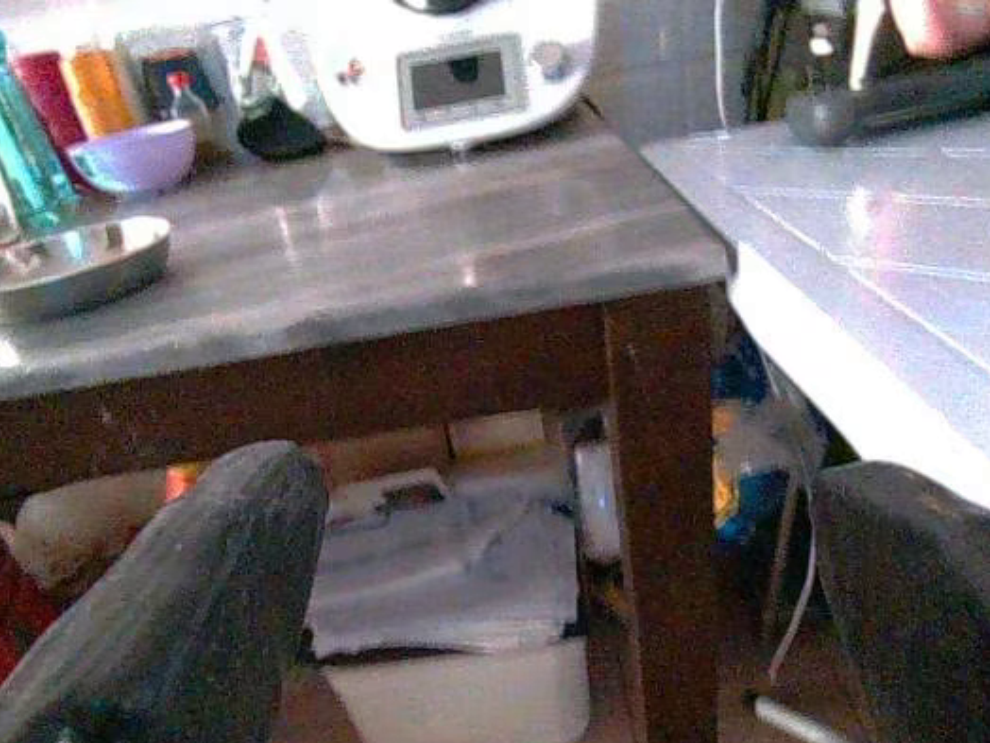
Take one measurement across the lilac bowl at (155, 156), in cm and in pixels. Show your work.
Real size ≈ 12.7 cm
Edges: (84, 175), (195, 147)
Size in the image = √((195 - 84)² + (175 - 147)²) = 114 px
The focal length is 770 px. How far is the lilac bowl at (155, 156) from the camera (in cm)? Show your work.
Distance from the camera = focal length × real size / size in the image = 770 × 12.7 / 114 = 85.8 cm
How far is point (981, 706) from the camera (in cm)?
6.8
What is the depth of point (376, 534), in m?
0.99
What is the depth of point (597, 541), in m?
0.99
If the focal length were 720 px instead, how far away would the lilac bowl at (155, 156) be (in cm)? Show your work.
Distance from the camera = focal length × real size / size in the image = 720 × 12.7 / 114 = 80.2 cm
